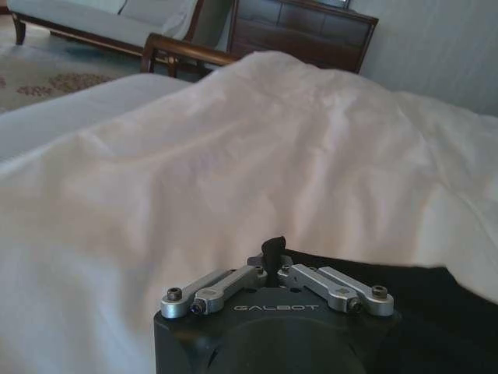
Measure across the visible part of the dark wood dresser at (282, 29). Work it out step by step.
Physical span ≈ 113.9 cm
Edge pixels: (232, 22), (369, 41)
Span in the image = √((369 − 232)² + (41 − 22)²) = 138 px
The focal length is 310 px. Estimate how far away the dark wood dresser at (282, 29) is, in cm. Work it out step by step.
Distance from the camera = focal length × physical span ÷ span in the image = 310 × 113.9 ÷ 138 = 255.9 cm
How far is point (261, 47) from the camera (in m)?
2.625
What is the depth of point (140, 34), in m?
2.518
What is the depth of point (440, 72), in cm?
283.2
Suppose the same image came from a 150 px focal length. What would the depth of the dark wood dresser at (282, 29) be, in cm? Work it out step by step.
Distance from the camera = focal length × physical span ÷ span in the image = 150 × 113.9 ÷ 138 = 123.8 cm
